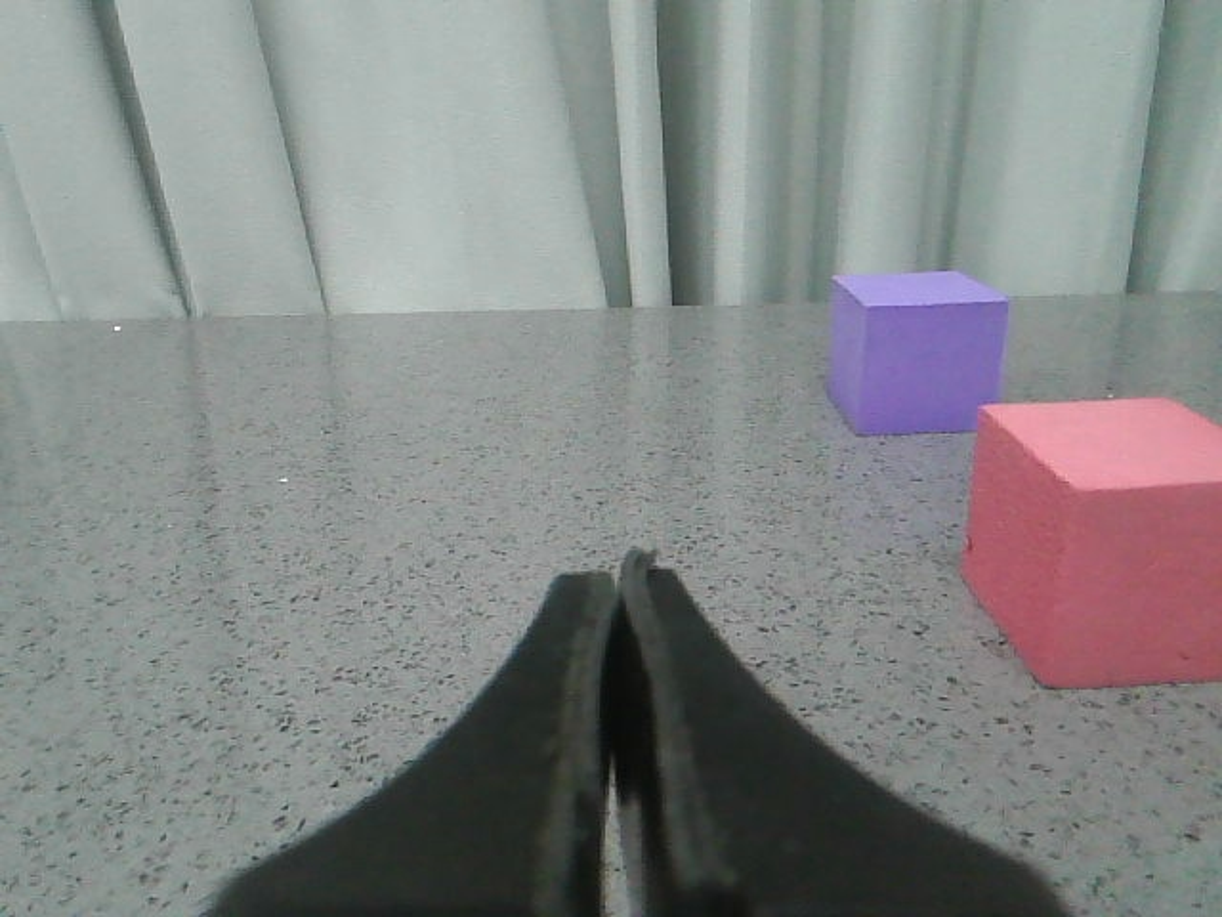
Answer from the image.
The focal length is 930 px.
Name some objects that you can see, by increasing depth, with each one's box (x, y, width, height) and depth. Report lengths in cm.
1. red block: [962, 399, 260, 289], 23.4 cm
2. purple block: [829, 271, 179, 163], 40.3 cm
3. white curtain: [0, 0, 1222, 319], 60.4 cm

